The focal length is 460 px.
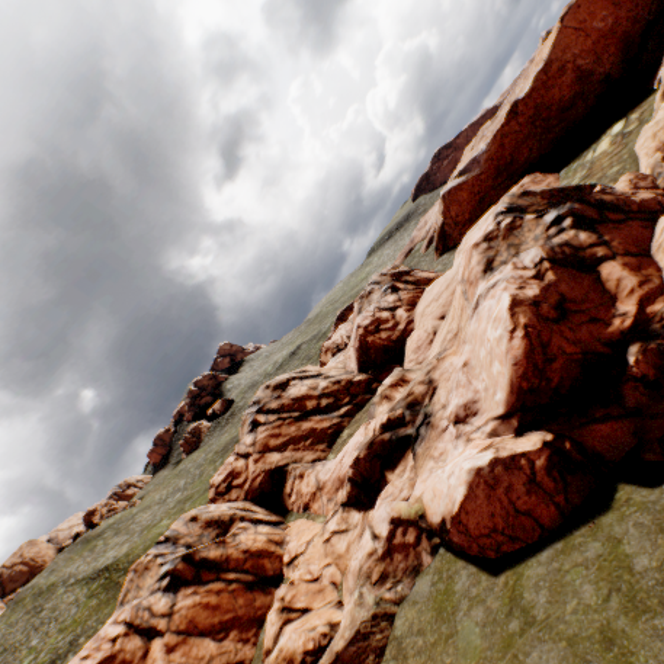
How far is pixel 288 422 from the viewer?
3868 cm

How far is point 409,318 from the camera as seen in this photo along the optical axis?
41.0 m

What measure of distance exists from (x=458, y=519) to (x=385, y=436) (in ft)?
29.9

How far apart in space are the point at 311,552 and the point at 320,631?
5.65 meters

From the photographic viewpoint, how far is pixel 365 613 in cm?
1691

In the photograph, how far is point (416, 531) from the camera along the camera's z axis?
719 inches

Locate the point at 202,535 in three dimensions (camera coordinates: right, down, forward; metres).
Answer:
(-8.11, 13.10, 29.51)

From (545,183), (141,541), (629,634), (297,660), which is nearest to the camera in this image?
(629,634)

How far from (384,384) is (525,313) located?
49.3 feet

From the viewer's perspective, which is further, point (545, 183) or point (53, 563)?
point (53, 563)

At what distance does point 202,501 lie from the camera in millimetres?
52123

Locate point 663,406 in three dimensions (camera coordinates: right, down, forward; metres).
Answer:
(10.28, 2.30, 13.26)

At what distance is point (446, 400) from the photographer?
73.9 feet

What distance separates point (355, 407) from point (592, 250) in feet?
76.8

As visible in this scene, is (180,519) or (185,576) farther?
(180,519)

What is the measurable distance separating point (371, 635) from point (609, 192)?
21945 mm

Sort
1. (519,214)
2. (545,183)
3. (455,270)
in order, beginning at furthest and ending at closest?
1. (545,183)
2. (455,270)
3. (519,214)

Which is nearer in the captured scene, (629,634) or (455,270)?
(629,634)

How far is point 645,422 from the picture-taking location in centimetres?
1361

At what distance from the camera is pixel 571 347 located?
51.6 feet

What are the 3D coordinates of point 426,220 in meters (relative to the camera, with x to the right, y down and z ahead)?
(16.10, -18.19, 78.07)

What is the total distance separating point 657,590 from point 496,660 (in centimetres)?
487

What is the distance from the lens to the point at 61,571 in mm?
64683
